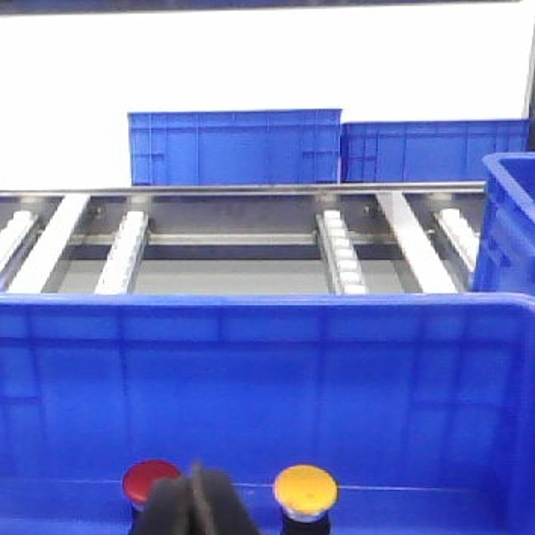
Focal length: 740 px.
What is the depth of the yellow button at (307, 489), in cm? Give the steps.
True span: about 3.9 cm
Edges: (274, 489), (337, 489)
Span in pixels = 337 - 274 = 63 px
Depth = focal length * true span / span in pixels = 740 * 3.9 / 63 = 45.8 cm
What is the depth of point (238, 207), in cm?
116.9
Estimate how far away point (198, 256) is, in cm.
116.3
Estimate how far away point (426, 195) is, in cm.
114.7
